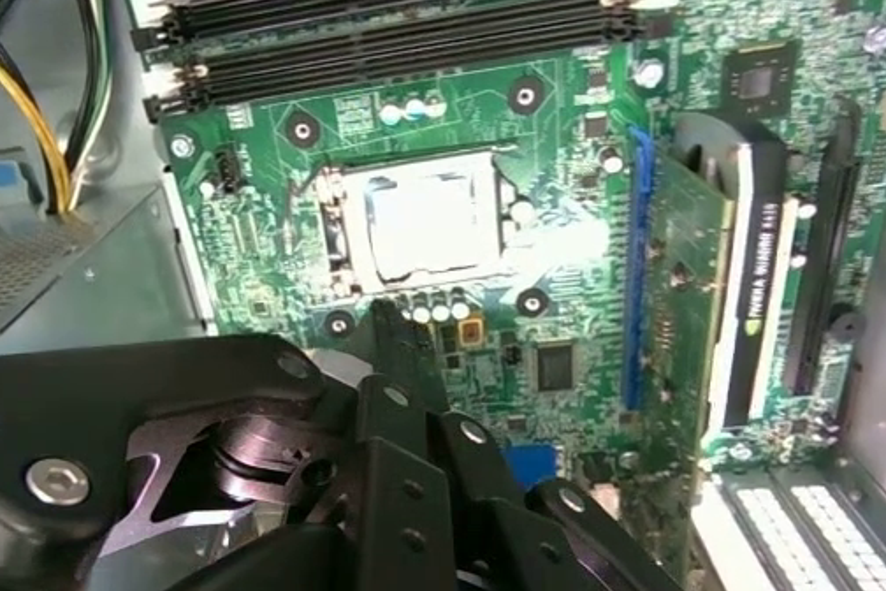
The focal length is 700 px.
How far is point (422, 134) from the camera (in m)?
0.238
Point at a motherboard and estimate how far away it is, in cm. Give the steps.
Position in the image: (612, 182)
Edges: (196, 275), (867, 275)
Size in the image = 867 − 196 = 671 px
True size ≈ 25.1 cm
Distance from the camera = focal length × true size / size in the image = 700 × 25.1 / 671 = 26.2 cm
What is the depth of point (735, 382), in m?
0.198
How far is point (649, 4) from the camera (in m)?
0.196
